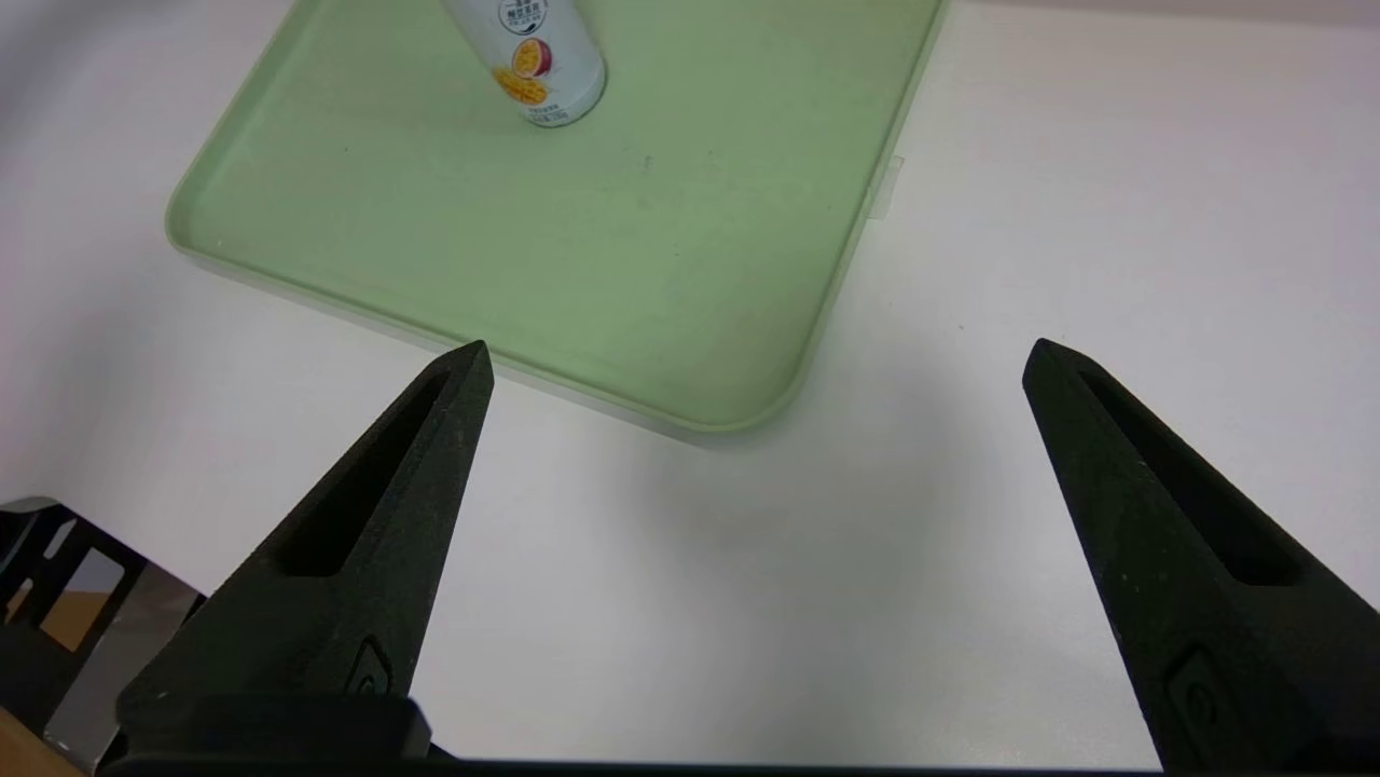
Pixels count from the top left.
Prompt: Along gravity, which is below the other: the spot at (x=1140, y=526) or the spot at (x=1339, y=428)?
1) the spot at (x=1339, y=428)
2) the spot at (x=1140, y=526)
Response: 1

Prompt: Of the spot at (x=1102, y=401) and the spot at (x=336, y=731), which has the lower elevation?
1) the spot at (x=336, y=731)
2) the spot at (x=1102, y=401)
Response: 2

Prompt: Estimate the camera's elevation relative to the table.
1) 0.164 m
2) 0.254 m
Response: 2

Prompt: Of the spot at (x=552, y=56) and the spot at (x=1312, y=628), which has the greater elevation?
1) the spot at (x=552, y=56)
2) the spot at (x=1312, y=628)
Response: 2

